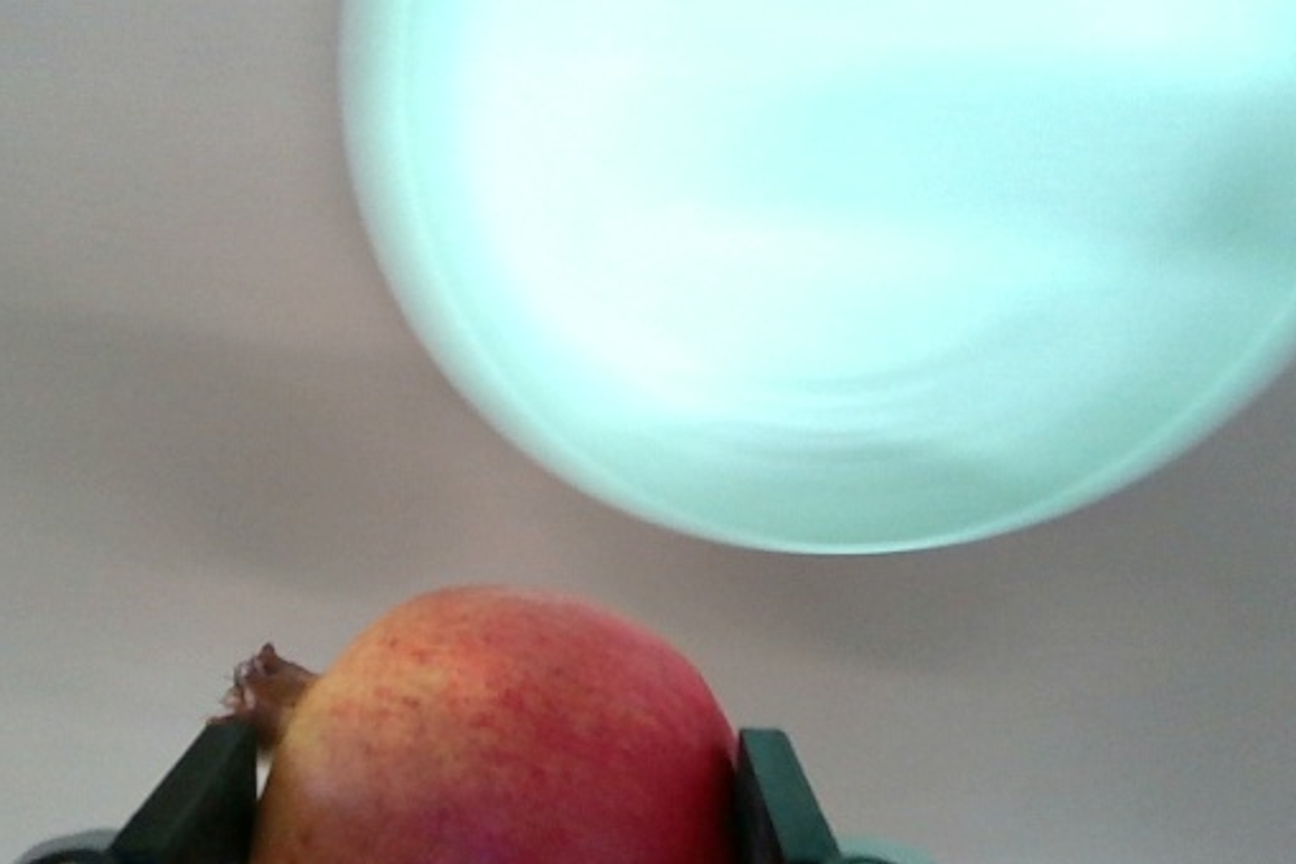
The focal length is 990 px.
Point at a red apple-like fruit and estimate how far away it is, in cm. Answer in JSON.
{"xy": [496, 806], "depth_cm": 12.5}
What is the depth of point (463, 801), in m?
0.12
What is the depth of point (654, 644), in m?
0.16
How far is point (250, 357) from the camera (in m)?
0.29
